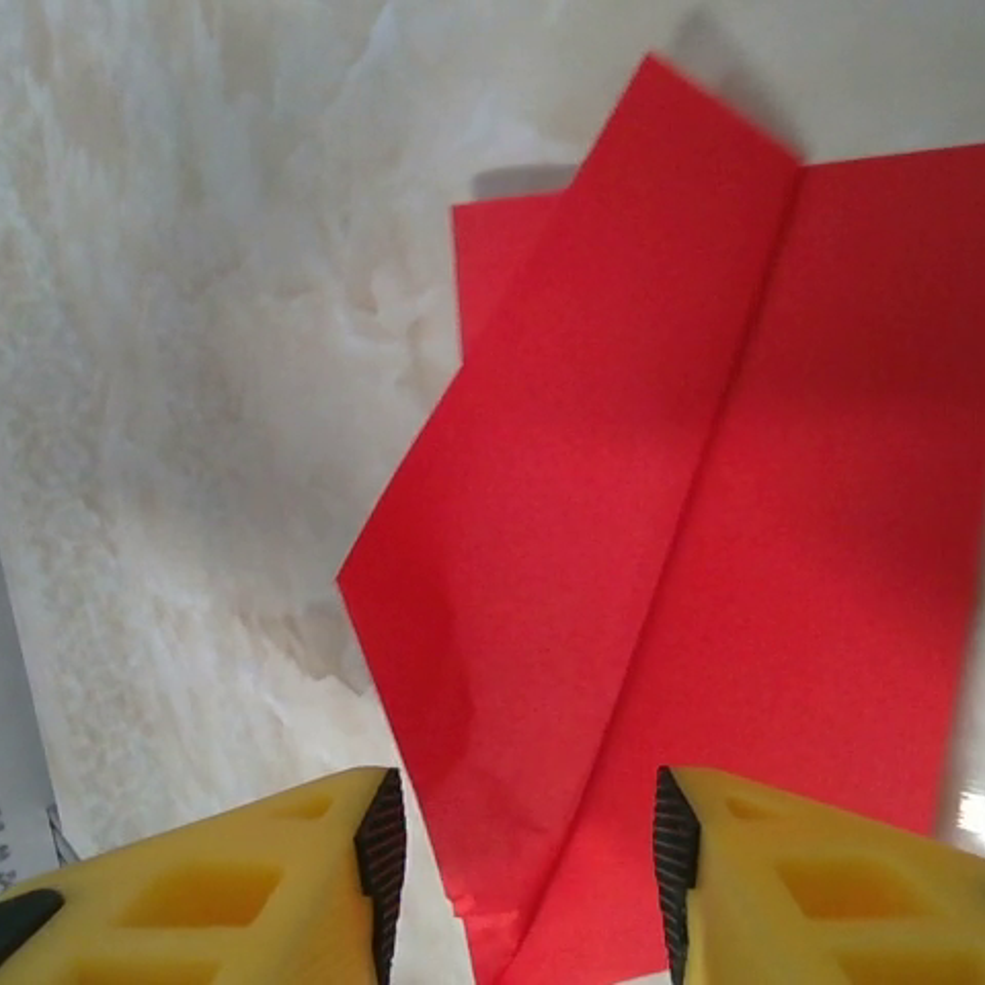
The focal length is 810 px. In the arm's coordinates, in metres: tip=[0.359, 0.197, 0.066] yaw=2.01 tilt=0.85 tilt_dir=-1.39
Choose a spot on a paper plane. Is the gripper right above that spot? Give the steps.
Paper plane: pixel (729, 536)
Spot straight below the gripper: (781, 663)
Gap right in the picture ≈ -0.011 m
Gap up in the picture ≈ 0.019 m
Picture right, in the arm's axes = (cos(yaw), sin(yaw)) = (cos(2.01), sin(2.01)) = (-0.425, 0.905)
Picture up, in the arm's axes = (-sin(yaw), cos(yaw)) = (-0.905, -0.425)
Move = gap right × picture right + gap up × picture up = -0.011 × (-0.425, 0.905) + 0.019 × (-0.905, -0.425) = (-0.013, -0.018) m
New position = tip + move = (0.359, 0.197) + (-0.013, -0.018) = (0.346, 0.179) m
Distance to move = √((-0.013)² + (-0.018)²) = 0.022 m
Lined up (within 0.02 m)? 0.022 ≥ 0.02, so no
